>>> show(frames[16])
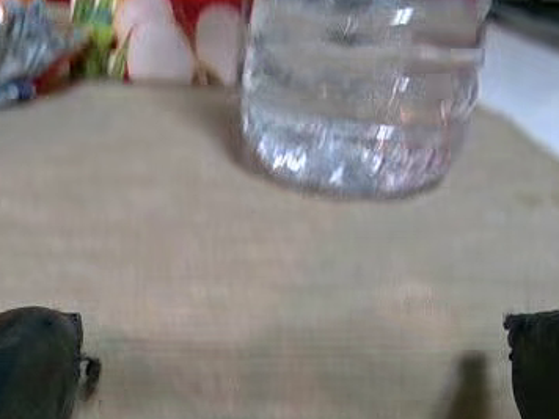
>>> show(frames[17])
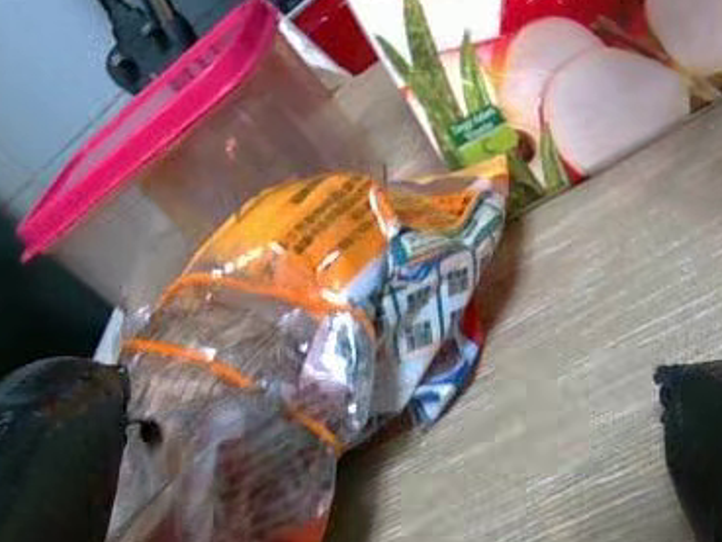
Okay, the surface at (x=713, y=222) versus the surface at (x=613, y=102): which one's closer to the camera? the surface at (x=713, y=222)
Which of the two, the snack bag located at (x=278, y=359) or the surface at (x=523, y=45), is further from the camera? the surface at (x=523, y=45)
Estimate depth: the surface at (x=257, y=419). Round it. ~13 cm
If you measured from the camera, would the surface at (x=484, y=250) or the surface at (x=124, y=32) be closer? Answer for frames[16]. the surface at (x=484, y=250)
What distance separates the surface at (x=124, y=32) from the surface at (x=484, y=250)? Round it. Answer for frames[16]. ~17 cm
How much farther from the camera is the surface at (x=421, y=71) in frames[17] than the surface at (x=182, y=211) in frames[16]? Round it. 3 cm
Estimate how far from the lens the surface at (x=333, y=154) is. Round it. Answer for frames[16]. ~16 cm
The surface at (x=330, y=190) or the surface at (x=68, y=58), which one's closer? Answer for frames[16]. the surface at (x=330, y=190)
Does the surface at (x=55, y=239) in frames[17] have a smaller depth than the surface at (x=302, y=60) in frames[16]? no
